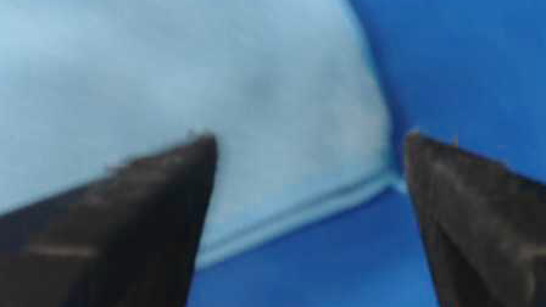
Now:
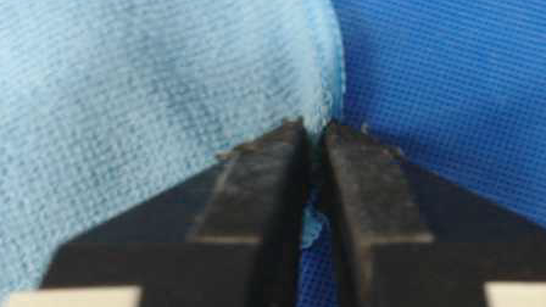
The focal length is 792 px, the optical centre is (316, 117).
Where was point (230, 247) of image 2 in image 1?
on the gripper
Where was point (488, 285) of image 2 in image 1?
on the gripper
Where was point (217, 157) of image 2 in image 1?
moved
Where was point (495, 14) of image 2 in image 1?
[504, 57]
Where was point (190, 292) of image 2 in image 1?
on the gripper
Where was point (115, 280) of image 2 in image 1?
on the gripper
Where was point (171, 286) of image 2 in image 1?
on the gripper
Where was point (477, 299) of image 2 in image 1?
on the gripper
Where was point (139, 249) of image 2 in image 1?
on the gripper
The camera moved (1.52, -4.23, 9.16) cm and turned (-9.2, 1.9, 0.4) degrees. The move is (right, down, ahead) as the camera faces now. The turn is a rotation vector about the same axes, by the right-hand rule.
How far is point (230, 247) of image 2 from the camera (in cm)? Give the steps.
Match in image 1: it moves with the camera, so can't triangulate
Depth by eye ≈ 9.0 cm
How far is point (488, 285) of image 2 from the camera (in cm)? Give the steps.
Match in image 1: it moves with the camera, so can't triangulate
Depth by eye ≈ 8.0 cm
